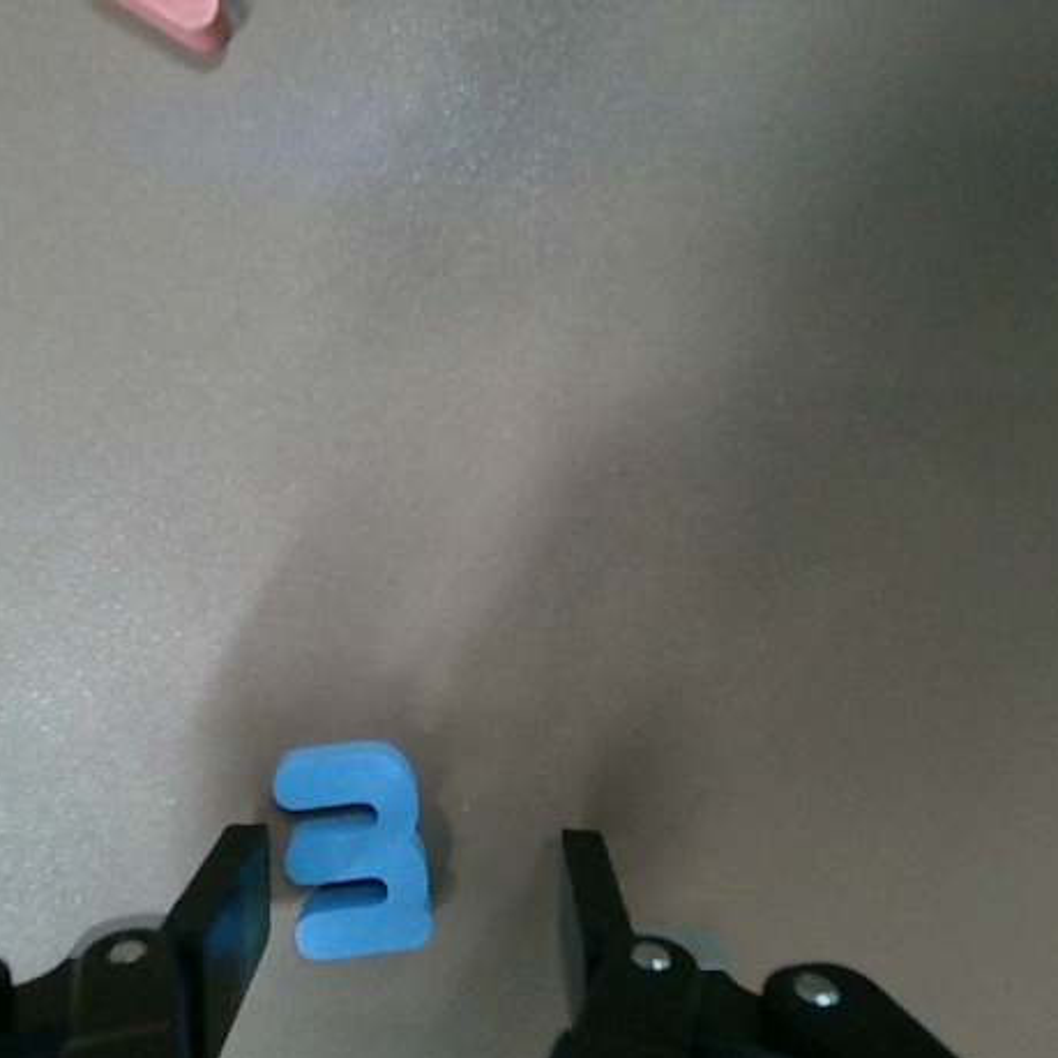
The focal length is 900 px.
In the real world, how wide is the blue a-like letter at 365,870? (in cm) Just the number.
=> 2.3
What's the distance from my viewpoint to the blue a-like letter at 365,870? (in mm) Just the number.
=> 153
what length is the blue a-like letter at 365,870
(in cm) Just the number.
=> 3.7
